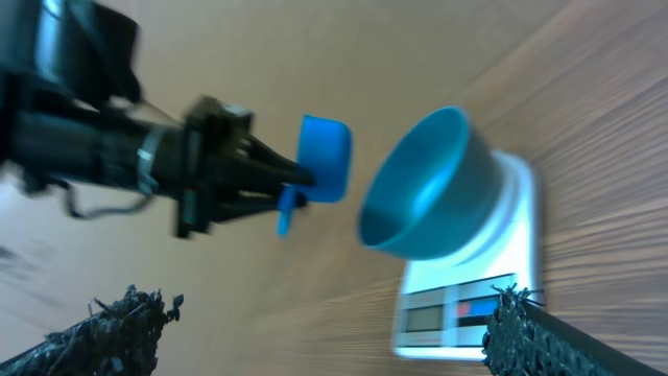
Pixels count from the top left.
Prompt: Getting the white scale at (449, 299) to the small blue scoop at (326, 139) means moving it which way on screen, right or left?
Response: left

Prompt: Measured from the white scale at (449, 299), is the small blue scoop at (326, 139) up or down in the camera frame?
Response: up

